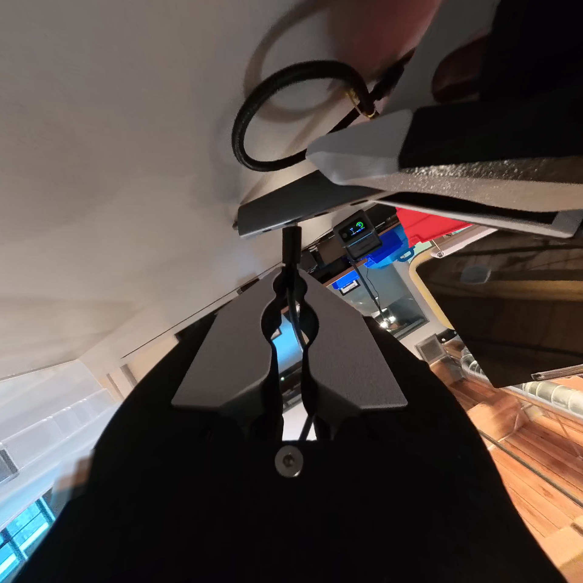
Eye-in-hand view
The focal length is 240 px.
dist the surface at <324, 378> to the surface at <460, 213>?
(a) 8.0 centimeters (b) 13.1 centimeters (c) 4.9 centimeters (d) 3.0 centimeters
(a) 8.0 centimeters
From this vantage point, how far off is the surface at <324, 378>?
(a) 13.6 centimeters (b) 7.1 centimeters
(b) 7.1 centimeters
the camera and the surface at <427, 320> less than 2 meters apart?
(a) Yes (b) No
(b) No
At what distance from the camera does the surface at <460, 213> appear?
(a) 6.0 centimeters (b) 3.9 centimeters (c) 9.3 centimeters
(c) 9.3 centimeters
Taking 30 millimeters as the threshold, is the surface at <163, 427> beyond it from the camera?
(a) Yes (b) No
(a) Yes
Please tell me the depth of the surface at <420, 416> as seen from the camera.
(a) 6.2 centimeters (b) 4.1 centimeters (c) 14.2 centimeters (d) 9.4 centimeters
(a) 6.2 centimeters
